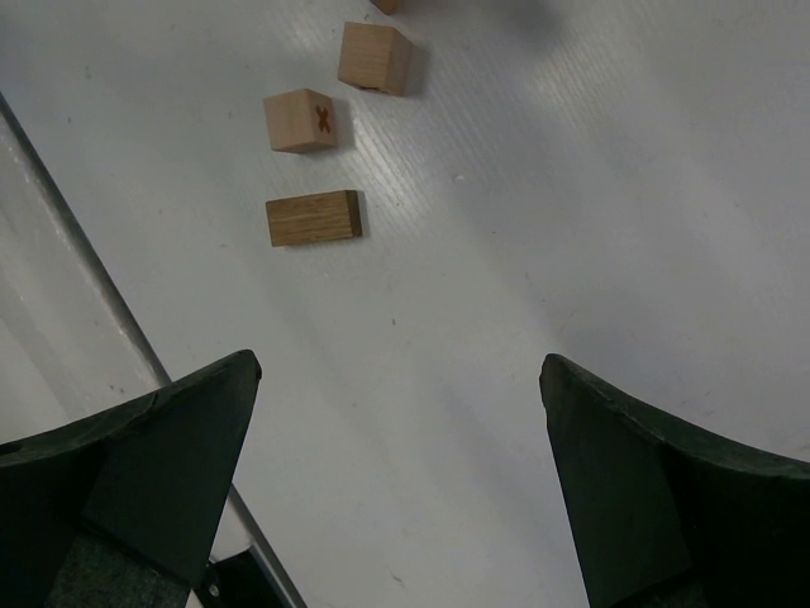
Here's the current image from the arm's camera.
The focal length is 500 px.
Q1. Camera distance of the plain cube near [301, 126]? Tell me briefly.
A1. The camera is 28.5cm from the plain cube near [301, 126].

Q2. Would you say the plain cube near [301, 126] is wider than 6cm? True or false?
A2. false

